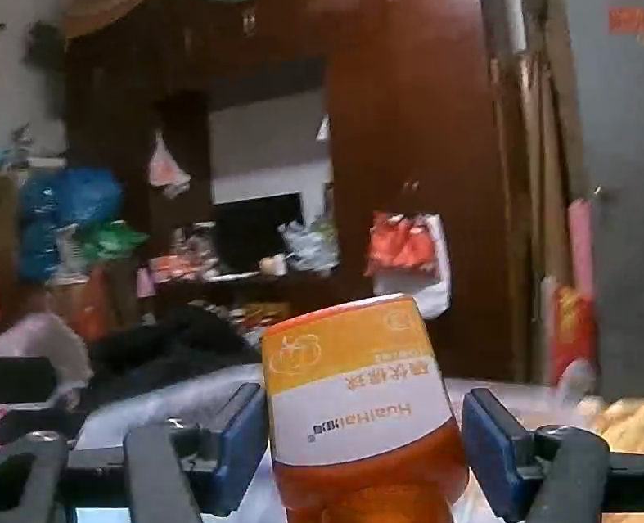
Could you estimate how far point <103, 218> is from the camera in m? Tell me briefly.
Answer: Roughly 3.16 m from the viewpoint.
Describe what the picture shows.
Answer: An upside-down orange bottle with a white and yellow label sits between two dark gripper jaws in a cluttered room with a large wooden wardrobe behind it.
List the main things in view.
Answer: Orange bottle, gripper jaws, wooden wardrobe, plastic bags
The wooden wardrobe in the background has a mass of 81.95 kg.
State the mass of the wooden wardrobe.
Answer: The wooden wardrobe has a mass of 81.95 kg.
